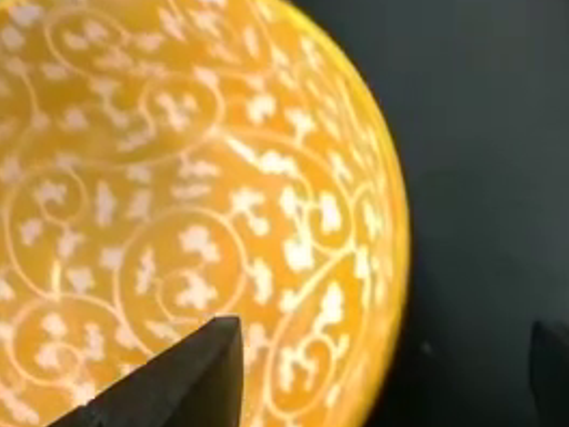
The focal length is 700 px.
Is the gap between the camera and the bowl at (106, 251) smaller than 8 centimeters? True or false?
false
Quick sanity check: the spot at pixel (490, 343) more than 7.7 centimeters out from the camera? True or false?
true
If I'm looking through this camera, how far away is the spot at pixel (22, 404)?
Its depth is about 16.1 centimeters.
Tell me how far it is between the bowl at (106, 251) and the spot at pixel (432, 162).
About 8.5 centimeters apart.
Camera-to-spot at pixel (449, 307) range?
Around 16.6 centimeters.
